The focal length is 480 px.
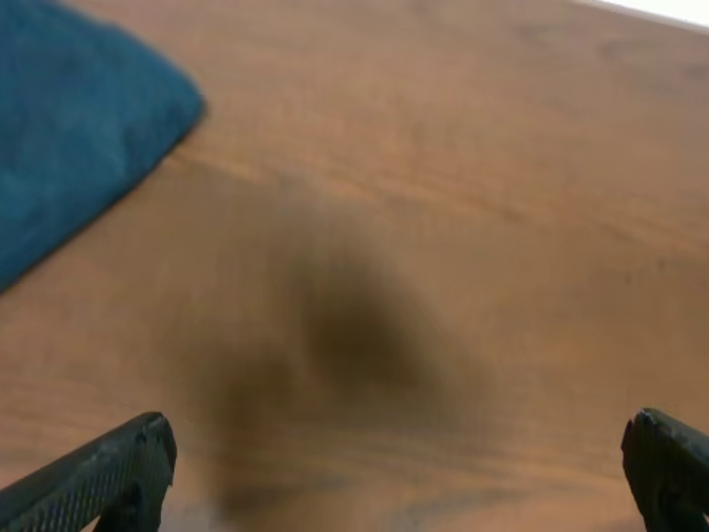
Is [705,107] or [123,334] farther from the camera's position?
[705,107]

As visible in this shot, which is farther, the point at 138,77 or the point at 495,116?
the point at 495,116

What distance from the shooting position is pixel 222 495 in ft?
0.76

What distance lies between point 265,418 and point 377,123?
235mm

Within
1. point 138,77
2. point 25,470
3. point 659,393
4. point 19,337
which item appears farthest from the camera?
point 138,77

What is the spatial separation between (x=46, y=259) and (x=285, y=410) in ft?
0.52

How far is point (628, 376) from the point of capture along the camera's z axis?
11.35 inches

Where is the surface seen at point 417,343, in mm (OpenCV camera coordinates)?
(38, 46, 284)

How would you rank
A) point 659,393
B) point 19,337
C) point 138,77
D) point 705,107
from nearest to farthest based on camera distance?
point 19,337 → point 659,393 → point 138,77 → point 705,107

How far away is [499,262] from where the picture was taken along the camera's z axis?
1.055 feet

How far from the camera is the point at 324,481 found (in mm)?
240

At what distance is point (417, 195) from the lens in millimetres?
343

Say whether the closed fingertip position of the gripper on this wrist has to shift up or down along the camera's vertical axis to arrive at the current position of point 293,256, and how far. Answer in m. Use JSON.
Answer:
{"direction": "up", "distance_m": 0.040}

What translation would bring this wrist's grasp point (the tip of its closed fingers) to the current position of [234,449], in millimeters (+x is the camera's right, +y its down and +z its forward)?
(-68, 57, 149)

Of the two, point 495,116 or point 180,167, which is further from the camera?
point 495,116

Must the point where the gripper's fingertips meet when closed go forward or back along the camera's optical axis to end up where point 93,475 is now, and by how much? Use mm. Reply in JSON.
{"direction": "back", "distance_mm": 20}

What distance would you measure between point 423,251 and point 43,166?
0.22 metres

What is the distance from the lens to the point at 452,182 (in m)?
0.35

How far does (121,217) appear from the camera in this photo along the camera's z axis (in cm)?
30.4

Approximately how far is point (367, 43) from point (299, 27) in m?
0.06

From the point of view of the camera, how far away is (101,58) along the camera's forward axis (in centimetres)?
31.6

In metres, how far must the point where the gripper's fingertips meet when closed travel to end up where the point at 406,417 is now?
0.17

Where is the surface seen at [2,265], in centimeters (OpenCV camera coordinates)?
(-17.9, 0.0, 26.2)

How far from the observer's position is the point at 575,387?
0.28 metres

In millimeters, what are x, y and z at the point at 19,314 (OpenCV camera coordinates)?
(-174, 25, 266)

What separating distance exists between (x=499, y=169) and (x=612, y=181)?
0.10m

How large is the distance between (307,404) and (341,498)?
50mm
